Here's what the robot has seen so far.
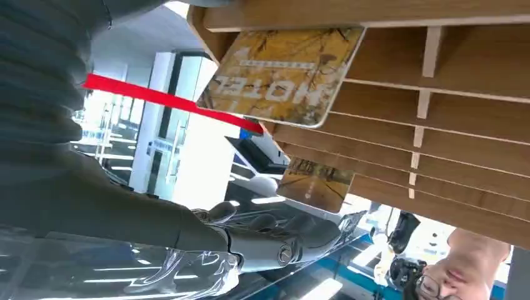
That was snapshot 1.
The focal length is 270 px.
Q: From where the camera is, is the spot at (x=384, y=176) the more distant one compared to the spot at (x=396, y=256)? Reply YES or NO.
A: NO
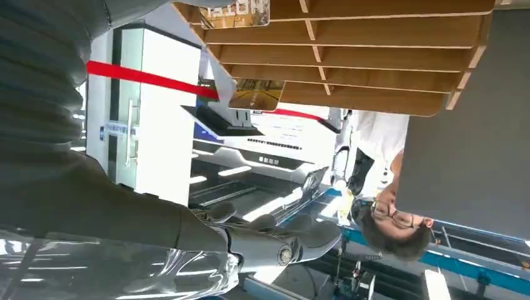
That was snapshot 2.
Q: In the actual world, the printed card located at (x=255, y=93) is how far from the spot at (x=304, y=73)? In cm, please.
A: 5 centimetres
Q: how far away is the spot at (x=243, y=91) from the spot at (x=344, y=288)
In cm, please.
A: 242 centimetres
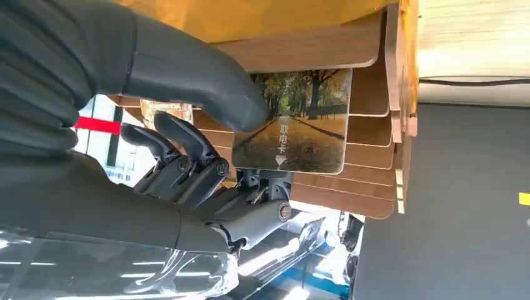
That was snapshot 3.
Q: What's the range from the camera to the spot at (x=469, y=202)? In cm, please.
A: 29 centimetres
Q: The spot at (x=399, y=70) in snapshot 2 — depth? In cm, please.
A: 21 centimetres
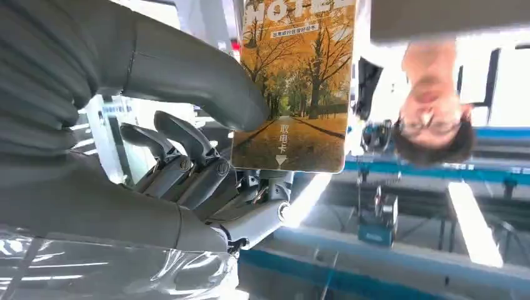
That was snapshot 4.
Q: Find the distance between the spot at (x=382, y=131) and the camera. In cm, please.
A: 208 centimetres
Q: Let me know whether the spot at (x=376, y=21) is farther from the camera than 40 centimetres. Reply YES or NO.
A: NO
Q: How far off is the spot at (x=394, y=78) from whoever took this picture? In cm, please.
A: 180 centimetres
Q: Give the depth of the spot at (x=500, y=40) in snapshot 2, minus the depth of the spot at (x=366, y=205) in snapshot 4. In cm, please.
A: -200 centimetres
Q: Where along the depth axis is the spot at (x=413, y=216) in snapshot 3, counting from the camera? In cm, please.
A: 30 centimetres
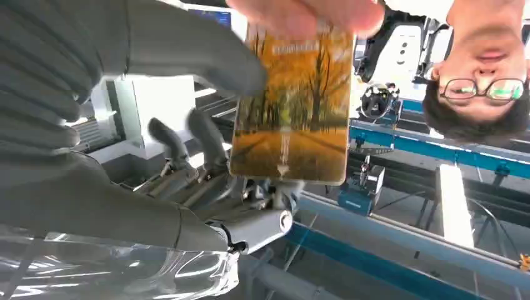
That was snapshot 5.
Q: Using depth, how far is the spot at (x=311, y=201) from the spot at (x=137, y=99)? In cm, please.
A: 226 centimetres
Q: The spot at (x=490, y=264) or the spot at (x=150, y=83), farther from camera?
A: the spot at (x=150, y=83)
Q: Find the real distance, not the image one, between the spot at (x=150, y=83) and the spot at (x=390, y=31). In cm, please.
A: 265 centimetres
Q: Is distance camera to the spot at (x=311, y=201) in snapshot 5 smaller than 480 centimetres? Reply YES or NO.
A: YES
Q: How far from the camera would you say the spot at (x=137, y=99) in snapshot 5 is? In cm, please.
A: 310 centimetres
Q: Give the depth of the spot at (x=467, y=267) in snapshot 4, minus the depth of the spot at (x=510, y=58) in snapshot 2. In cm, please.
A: 175 centimetres
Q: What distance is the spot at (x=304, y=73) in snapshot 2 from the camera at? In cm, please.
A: 24 centimetres
